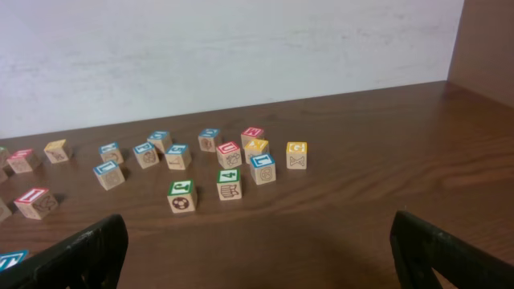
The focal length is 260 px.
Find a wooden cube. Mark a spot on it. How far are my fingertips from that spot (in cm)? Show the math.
Where the fingertips would meet: pixel (253, 239), depth ≈ 9.5 cm
Wooden cube: pixel (36, 203), depth ≈ 34.6 cm
Forward = object depth - fingertip depth = 34.6 - 9.5 = 25.1 cm
Right of the fingertips ≈ -29.2 cm
Down from the fingertips ≈ 4.6 cm
Total distance = √(forward² + right² + down²) = √(25.1² + (-29.2)² + 4.6²) = 38.8 cm
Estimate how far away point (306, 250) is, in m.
0.277
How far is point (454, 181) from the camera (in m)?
0.346
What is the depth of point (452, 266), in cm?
6.5
